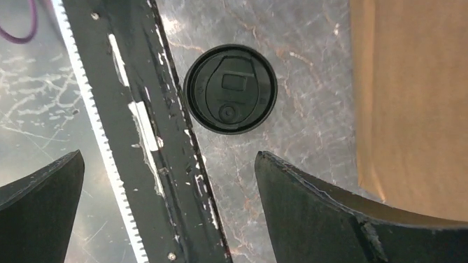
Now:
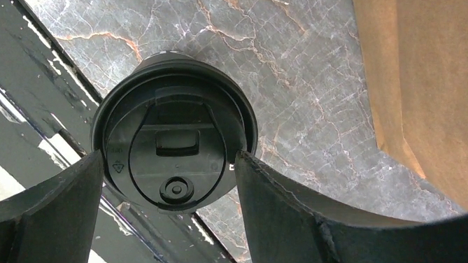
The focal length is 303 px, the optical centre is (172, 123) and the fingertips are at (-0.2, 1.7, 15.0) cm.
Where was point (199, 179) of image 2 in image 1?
[241, 107]
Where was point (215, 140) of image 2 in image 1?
[254, 86]
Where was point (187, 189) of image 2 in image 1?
[234, 113]
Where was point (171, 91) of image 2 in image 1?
[237, 54]
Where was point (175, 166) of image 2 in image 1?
[230, 96]
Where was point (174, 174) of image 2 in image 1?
[228, 101]
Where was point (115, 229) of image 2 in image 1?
[151, 187]
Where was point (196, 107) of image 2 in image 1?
[248, 64]
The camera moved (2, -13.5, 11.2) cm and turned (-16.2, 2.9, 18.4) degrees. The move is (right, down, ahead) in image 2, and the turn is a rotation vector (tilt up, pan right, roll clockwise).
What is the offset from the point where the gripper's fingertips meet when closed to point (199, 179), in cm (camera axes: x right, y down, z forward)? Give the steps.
Same point in image 1: (241, 107)
Lens distortion: small
With the camera's turn undone = (241, 107) rotated by (16.2, -2.9, -18.4) degrees = (206, -1)
Disparity in y = -1 - 179 = -180 px
Pixels from centre = -1 - 123 = -124 px
Depth = (focal length · move down - pixels from centre · move ahead) / disparity = (303 · (-13.5) - (-124) · 11.2) / (-180) = (-4090.5 - (-1388.8)) / (-180) = -2701.7 / (-180) = 15.0 cm
Right of the camera = (x - centre x) · depth / focal length = (199 - 172) · 15.0 / 303 = 1.3 cm
Down from the camera = (y - centre y) · depth / focal length = (179 - 123) · 15.0 / 303 = 2.8 cm
From the fingertips = (right, down, depth) - fingertips = (1.3, 2.8, 15.0) - (-0.2, 1.7, 15.0) = (1.5, 1.1, 0.0) cm
Between the fingers? yes
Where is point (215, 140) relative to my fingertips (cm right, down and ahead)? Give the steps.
Same point in image 1: (254, 86)
Lens distortion: small
With the camera's turn undone = (254, 86) rotated by (16.2, -2.9, -18.4) degrees = (213, -29)
Disparity in y = -29 - 140 = -169 px
Pixels from centre = -29 - 123 = -152 px
Depth = (focal length · move down - pixels from centre · move ahead) / disparity = (303 · (-13.5) - (-152) · 11.2) / (-169) = (-4090.5 - (-1702.4)) / (-169) = -2388.1 / (-169) = 14.1 cm
Right of the camera = (x - centre x) · depth / focal length = (215 - 172) · 14.1 / 303 = 2.0 cm
Down from the camera = (y - centre y) · depth / focal length = (140 - 123) · 14.1 / 303 = 0.8 cm
From the fingertips = (right, down, depth) - fingertips = (2.0, 0.8, 14.1) - (-0.2, 1.7, 15.0) = (2.2, -0.9, -0.9) cm
Between the fingers? maybe
